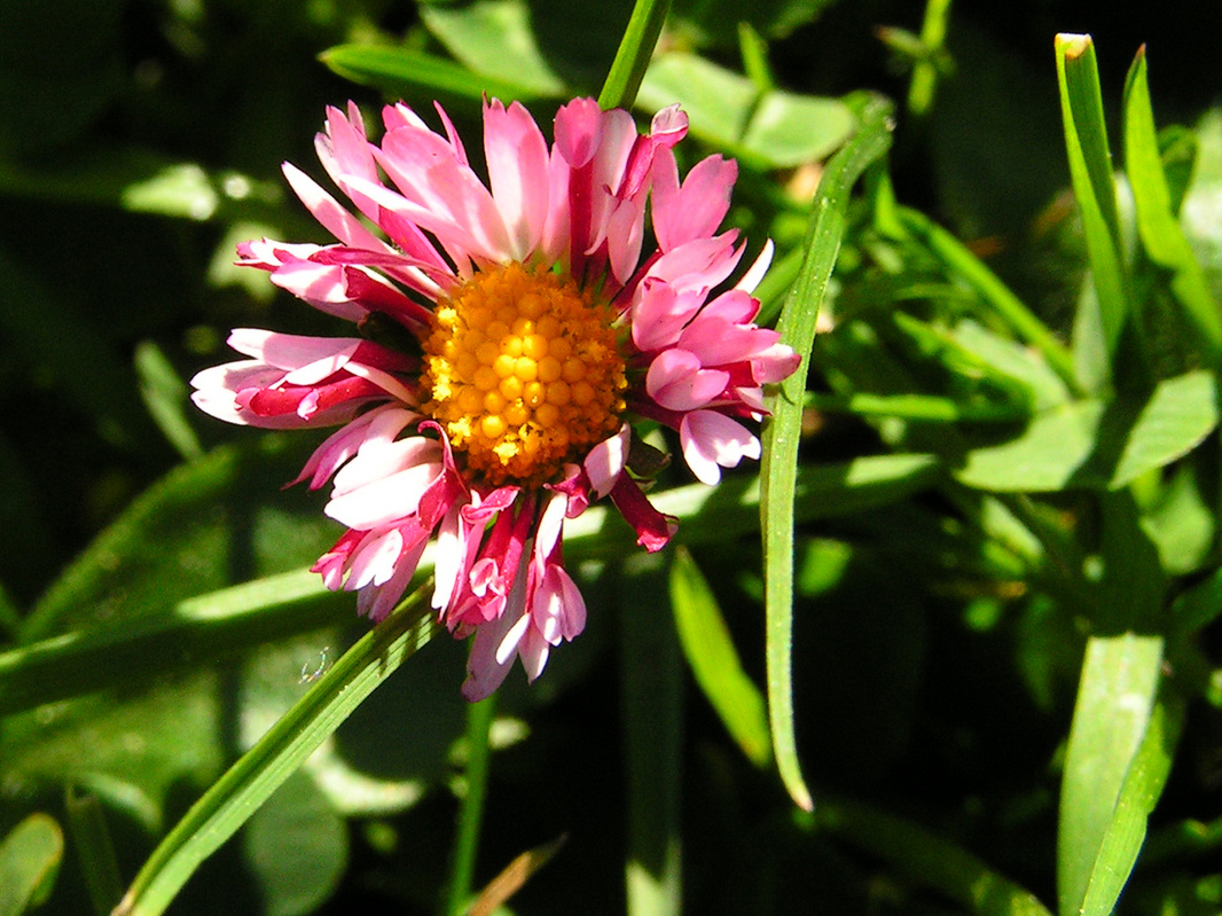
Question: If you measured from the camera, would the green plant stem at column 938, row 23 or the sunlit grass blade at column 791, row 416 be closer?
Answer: Pretty sure it's the sunlit grass blade.

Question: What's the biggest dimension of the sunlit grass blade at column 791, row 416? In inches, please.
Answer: I'd put the sunlit grass blade at column 791, row 416 at 0.9 in.

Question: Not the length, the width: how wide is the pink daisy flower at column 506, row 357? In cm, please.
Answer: Somewhere near 2.0 cm.

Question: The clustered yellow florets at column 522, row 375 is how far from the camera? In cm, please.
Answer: Estimated at 7.4 cm.

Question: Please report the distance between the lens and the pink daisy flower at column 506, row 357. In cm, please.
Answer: It's roughly 7.5 cm from the lens.

